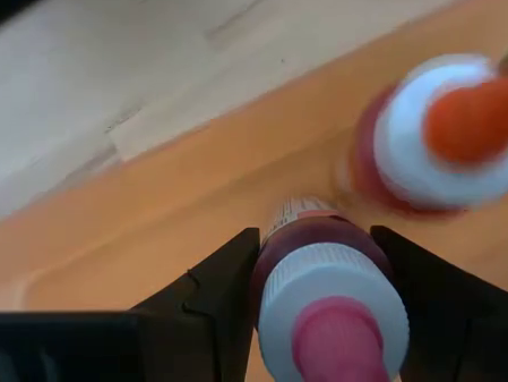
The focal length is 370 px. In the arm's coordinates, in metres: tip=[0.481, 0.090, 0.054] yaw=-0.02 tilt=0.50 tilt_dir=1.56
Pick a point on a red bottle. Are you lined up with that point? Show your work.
Red bottle: at (444, 138)
Where the gripper would land: (319, 245)
Gap right in the image ≈ 0.023 m
Gap up in the image ≈ 0.021 m
Image right, in the arm's axes = (cos(yaw), sin(yaw)) = (cos(-0.02), sin(-0.02)) = (1.000, -0.020)
Image up, in the arm's axes = (-sin(yaw), cos(yaw)) = (0.020, 1.000)
Move = gap right × image right + gap up × image up = 0.023 × (1.000, -0.020) + 0.021 × (0.020, 1.000) = (0.023, 0.021) m
New position = tip + move = (0.481, 0.090) + (0.023, 0.021) = (0.504, 0.111) m
Length of the move = √(0.023² + 0.021²) = 0.031 m
Lined up (within 0.02 m)? 0.031 ≥ 0.02, so no
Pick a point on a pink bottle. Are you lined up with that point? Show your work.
Pink bottle: at (327, 295)
Where the gripper would land: (319, 245)
Gap right in the image ≈ -0.002 m
Gap up in the image ≈ -0.007 m
Image right, in the arm's axes = (cos(yaw), sin(yaw)) = (cos(-0.02), sin(-0.02)) = (1.000, -0.020)
Image up, in the arm's axes = (-sin(yaw), cos(yaw)) = (0.020, 1.000)
Move = gap right × image right + gap up × image up = -0.002 × (1.000, -0.020) + (-0.007) × (0.020, 1.000) = (-0.002, -0.007) m
New position = tip + move = (0.481, 0.090) + (-0.002, -0.007) = (0.479, 0.083) m
Length of the move = √((-0.002)² + (-0.007)²) = 0.007 m
Lined up (within 0.02 m)? 0.007 < 0.02, so yes
